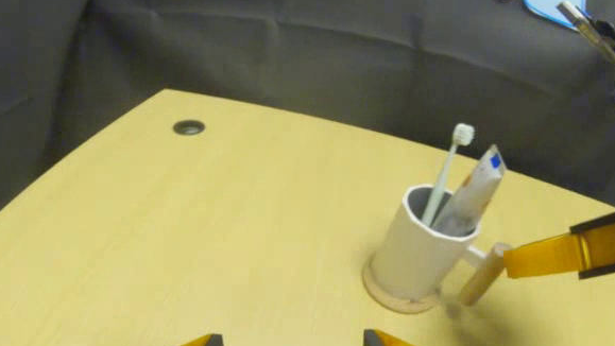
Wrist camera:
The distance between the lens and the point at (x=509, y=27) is 60.8 centimeters.
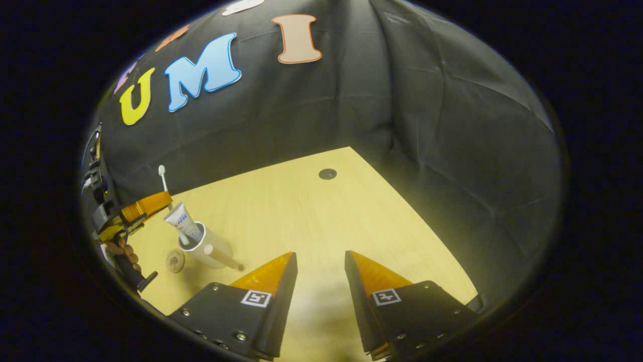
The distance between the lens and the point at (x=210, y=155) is 52.7 centimeters.
